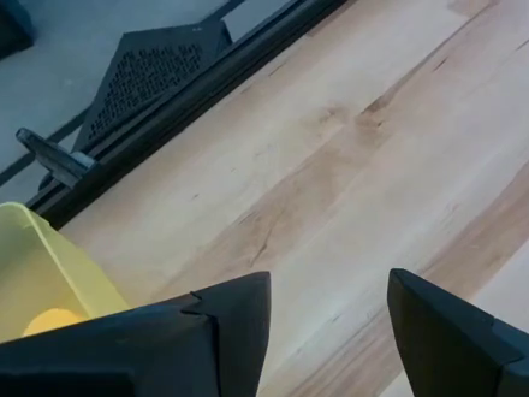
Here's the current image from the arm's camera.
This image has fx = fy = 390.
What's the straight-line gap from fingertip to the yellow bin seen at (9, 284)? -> The fingertips are 24.4 cm from the yellow bin seen at (9, 284).
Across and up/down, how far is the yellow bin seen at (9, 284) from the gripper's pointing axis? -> To line the gripper up with the yellow bin seen at (9, 284) in its own frame, it should move 19.7 cm to the left and 7.0 cm down.
